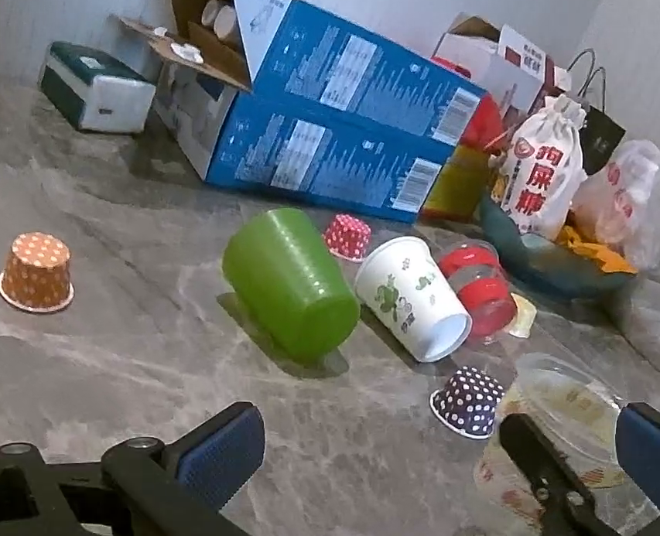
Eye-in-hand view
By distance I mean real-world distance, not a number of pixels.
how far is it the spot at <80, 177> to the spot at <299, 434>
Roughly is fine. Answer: 31 cm
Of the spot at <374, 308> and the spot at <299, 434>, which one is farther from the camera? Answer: the spot at <374, 308>
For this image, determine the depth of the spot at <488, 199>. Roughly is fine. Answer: 72 cm
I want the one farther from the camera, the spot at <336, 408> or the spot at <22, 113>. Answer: the spot at <22, 113>
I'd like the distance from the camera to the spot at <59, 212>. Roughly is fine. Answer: 41 cm
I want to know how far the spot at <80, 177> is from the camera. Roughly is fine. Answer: 47 cm
